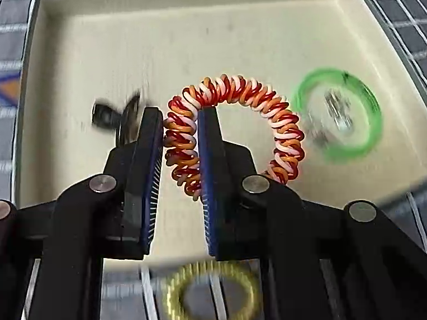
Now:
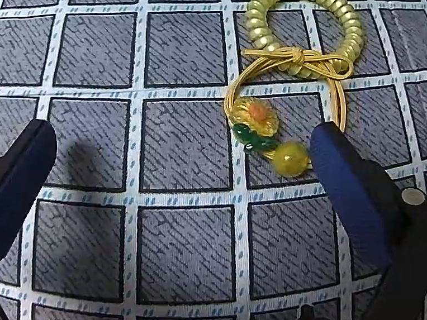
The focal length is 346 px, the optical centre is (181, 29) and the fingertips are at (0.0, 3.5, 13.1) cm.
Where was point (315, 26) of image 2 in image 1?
[221, 295]
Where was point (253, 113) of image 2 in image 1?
out of view
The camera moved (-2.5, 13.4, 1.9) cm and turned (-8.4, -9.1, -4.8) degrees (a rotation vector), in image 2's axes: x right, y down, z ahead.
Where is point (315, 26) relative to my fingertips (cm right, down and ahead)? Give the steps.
In image 1: (221, 295)
Lens distortion: too large to triangulate
Estimated depth ≈ 15.4 cm
Right of the camera ≈ 6.3 cm
Down from the camera ≈ -0.1 cm
From the fingertips = (right, down, depth) − fingertips = (6.3, -0.1, 15.4) − (0.0, 3.5, 13.1) = (6.3, -3.6, 2.3) cm
Between the fingers? no
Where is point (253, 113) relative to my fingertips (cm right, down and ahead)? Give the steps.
In image 1: out of view, so can't triangulate
Estimated depth ≈ 12.4 cm
Right of the camera = (x − centre x) × depth / focal length = (253 − 181) × 12.4 / 346 = 2.6 cm
Down from the camera = (y − centre y) × depth / focal length = (113 − 29) × 12.4 / 346 = 3.0 cm
From the fingertips = (right, down, depth) − fingertips = (2.6, 3.0, 12.4) − (0.0, 3.5, 13.1) = (2.6, -0.5, -0.7) cm
Between the fingers? maybe
